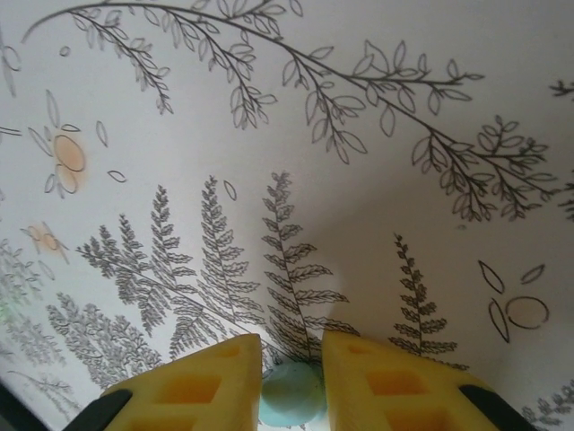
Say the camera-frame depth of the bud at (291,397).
It's 0.092 m away.
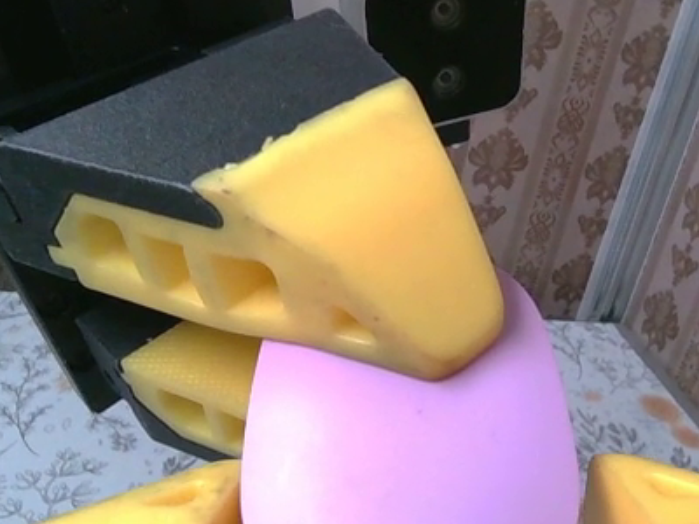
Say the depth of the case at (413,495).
It's 0.076 m away.
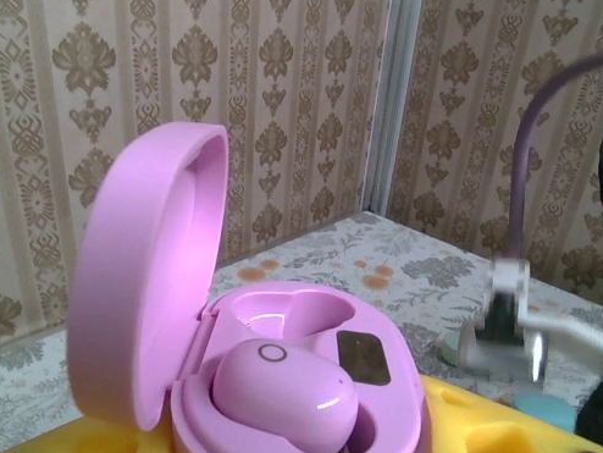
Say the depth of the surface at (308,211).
It's 0.878 m away.
